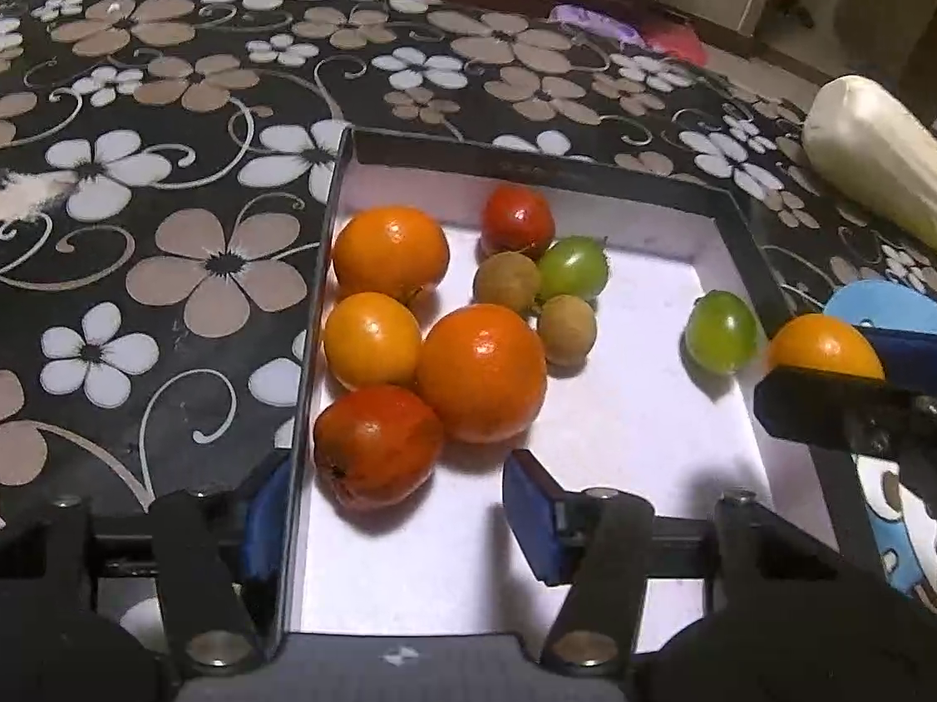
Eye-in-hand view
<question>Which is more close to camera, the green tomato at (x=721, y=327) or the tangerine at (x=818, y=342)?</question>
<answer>The tangerine, it seems.</answer>
